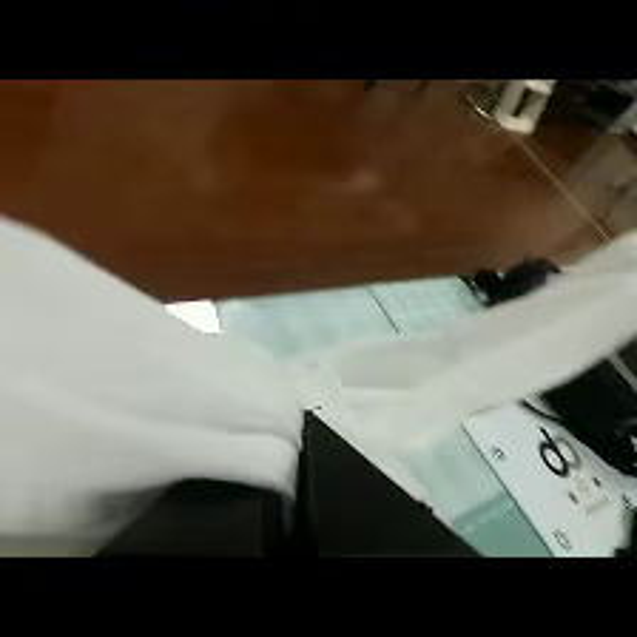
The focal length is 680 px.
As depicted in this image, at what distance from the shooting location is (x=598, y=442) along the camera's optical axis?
1.10m

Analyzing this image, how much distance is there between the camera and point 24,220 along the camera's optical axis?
0.82 m

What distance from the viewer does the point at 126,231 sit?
90.7 centimetres

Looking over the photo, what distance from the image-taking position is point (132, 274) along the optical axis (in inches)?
34.00

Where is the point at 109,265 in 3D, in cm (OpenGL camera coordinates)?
(-23.3, 8.0, -85.2)

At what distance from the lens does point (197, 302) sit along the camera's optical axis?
893 mm

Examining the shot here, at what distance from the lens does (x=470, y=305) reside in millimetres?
1272

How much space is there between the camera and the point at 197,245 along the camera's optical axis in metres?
0.97

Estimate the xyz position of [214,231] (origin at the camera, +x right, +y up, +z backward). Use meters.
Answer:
(-0.120, 0.145, -1.008)

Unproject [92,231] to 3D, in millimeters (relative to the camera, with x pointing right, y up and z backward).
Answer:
(-261, 126, -874)

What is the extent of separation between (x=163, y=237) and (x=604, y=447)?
0.76 meters

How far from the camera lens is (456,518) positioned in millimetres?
898

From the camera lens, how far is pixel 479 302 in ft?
4.25
